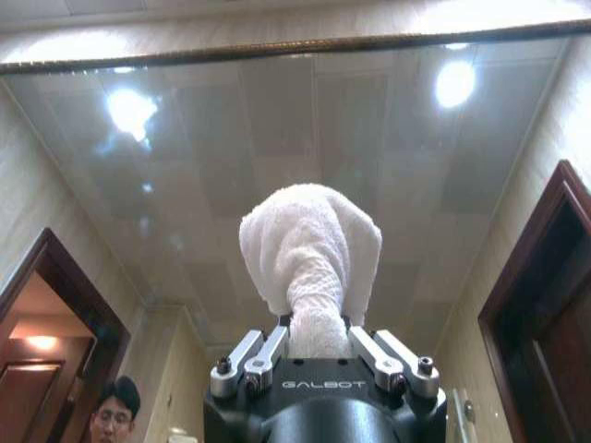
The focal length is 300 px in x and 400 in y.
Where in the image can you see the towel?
(310, 268)

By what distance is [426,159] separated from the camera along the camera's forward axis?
129.0 cm

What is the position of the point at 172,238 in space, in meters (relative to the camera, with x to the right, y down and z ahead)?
(-0.724, 0.060, 1.747)

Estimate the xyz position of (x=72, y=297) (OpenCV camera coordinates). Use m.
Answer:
(-1.289, 0.316, 1.718)

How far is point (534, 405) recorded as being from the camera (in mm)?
1268

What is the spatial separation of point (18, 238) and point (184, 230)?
0.71 meters

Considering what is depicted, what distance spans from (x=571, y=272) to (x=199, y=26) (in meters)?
1.48

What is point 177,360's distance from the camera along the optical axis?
2120 mm

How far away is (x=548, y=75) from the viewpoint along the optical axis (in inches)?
41.47

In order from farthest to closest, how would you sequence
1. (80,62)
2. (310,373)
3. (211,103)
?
1. (211,103)
2. (80,62)
3. (310,373)

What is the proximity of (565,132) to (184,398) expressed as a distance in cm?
241.4

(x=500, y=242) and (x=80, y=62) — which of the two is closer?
(x=80, y=62)

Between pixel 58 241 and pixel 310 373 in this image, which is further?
pixel 58 241

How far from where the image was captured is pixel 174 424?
6.704 feet

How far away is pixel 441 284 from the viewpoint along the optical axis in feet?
5.85

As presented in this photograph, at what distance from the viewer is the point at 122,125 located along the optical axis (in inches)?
52.31

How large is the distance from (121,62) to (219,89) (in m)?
0.38

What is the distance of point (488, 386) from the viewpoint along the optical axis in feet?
5.06
